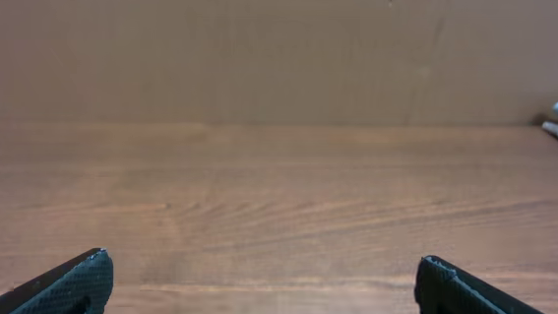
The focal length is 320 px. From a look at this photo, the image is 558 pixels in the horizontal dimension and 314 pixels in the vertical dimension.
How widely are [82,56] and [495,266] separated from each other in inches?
25.75

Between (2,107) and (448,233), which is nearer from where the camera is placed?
(448,233)

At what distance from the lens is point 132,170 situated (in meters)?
0.45

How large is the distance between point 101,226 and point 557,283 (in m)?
0.48

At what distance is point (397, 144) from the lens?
58.8cm

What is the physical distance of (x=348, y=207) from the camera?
0.42 meters

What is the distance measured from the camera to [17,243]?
0.32 meters

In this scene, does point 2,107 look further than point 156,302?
Yes

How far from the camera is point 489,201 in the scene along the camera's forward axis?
44.7 centimetres

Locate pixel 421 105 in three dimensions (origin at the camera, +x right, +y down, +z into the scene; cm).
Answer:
(28.4, -10.2, 64.7)

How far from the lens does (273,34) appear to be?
539 mm

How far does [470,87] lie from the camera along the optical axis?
638 millimetres

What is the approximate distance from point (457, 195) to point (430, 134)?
8.30 inches

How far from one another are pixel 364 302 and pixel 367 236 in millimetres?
91

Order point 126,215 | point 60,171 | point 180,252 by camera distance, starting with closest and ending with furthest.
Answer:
point 180,252, point 126,215, point 60,171

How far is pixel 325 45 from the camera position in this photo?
560mm

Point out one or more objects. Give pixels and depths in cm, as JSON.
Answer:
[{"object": "brown cardboard wall", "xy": [246, 45], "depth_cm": 54.4}]

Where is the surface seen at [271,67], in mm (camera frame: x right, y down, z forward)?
(-15, -160, 569)
